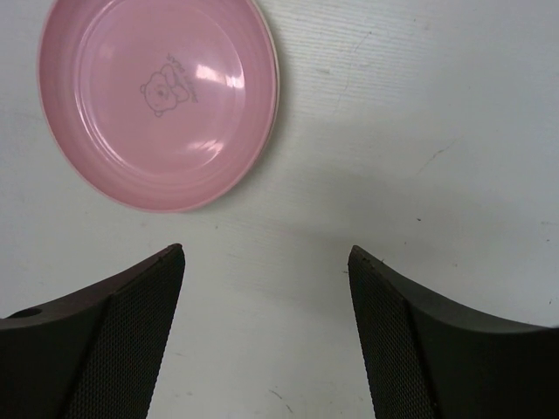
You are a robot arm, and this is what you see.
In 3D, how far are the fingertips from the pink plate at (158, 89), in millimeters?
220

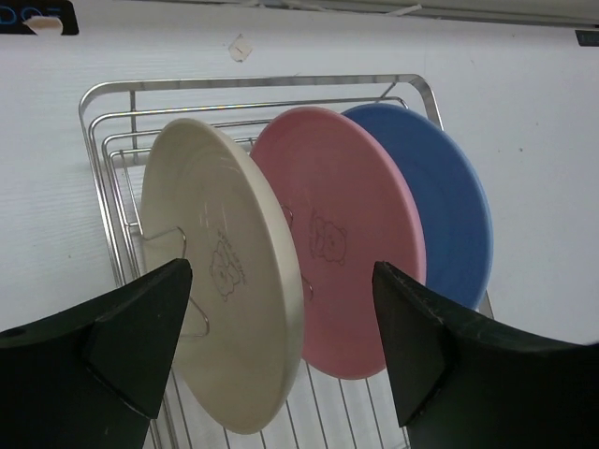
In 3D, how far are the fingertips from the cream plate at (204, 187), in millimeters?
93

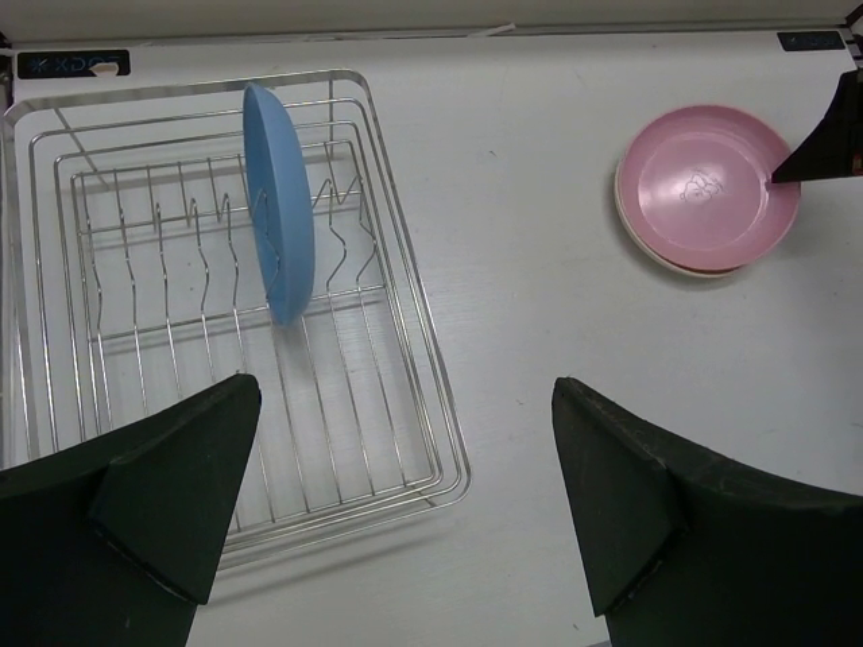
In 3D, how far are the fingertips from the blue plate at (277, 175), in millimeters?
250

